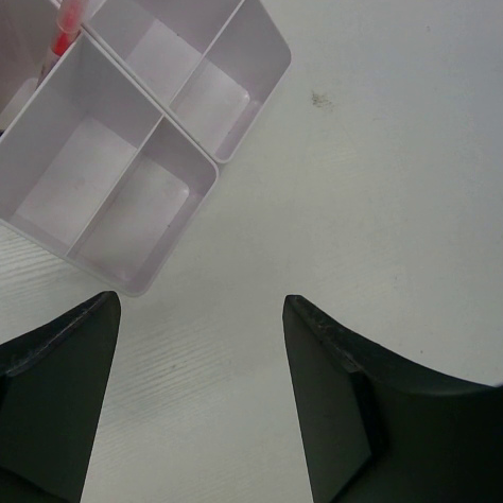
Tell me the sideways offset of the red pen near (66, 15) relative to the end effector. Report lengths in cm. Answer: left: 5.9 cm
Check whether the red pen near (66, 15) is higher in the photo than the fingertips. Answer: yes
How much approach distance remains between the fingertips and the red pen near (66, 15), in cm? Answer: 10.6 cm
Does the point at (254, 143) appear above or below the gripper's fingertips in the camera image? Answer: above
